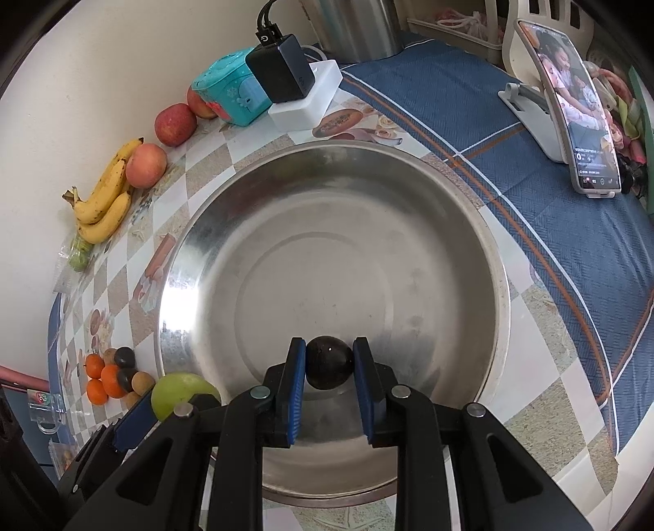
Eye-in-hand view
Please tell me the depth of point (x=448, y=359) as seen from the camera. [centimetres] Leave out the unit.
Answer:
12.3
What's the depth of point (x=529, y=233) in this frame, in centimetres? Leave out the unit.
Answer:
12.9
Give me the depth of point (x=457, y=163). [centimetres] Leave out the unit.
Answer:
16.1
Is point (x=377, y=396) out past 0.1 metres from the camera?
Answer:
No
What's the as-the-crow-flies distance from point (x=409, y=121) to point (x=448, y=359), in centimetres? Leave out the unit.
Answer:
20.0
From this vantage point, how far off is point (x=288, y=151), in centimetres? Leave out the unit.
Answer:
17.1
